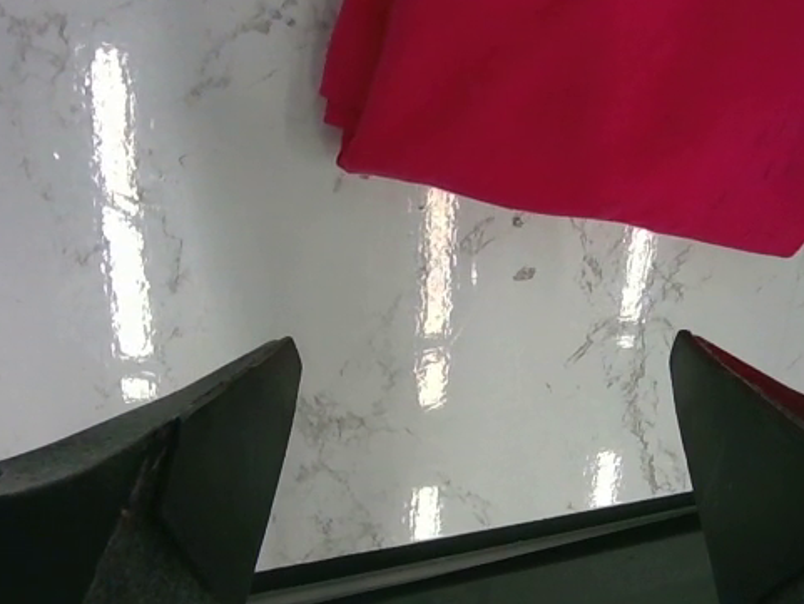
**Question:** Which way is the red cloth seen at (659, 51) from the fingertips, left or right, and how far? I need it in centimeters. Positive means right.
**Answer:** 7.1

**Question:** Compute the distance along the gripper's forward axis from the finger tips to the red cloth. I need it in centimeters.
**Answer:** 15.8

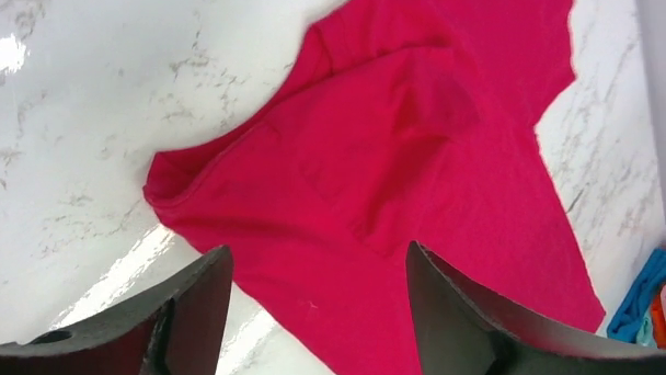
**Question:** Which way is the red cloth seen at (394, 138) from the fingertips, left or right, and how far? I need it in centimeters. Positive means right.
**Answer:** 6.2

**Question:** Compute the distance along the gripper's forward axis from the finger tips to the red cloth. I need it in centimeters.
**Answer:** 18.2

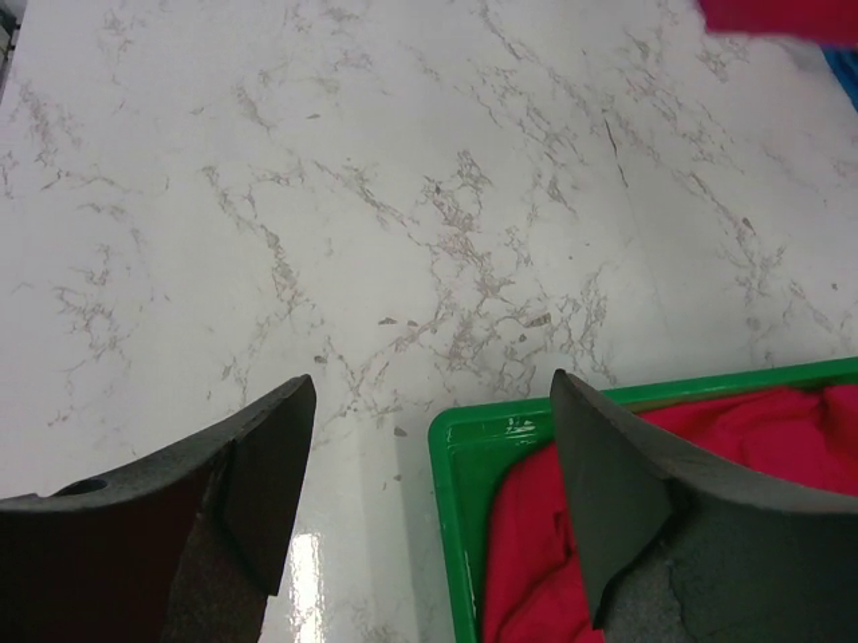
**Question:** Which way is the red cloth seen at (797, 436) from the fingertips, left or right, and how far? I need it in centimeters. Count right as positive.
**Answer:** 26.6

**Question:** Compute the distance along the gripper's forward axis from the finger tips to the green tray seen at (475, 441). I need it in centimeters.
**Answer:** 10.2

